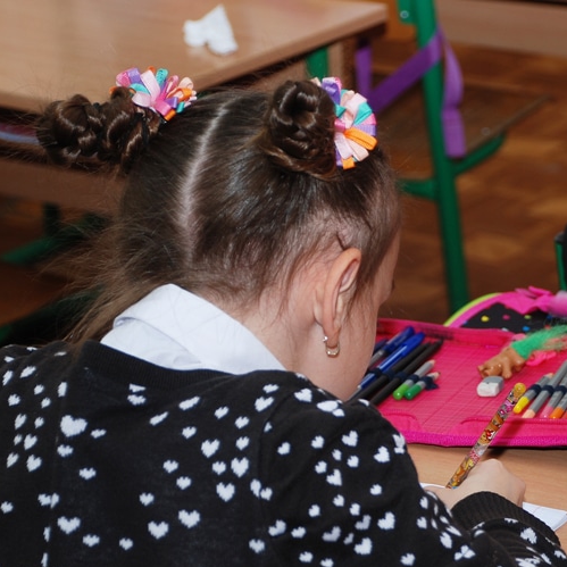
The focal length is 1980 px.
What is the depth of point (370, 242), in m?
1.244
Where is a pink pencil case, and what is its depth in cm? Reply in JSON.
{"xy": [475, 410], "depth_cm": 147.5}
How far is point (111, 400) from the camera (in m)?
1.139
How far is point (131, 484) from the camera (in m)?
1.124
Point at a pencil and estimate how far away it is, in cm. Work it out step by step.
Position in the image: (485, 436)
Edge pixels: (450, 488), (523, 383)
Span in pixels = √((523 − 450)² + (488 − 383)²) = 128 px
True span ≈ 8.7 cm
Distance from the camera = focal length × true span ÷ span in pixels = 1980 × 8.7 ÷ 128 = 134.6 cm
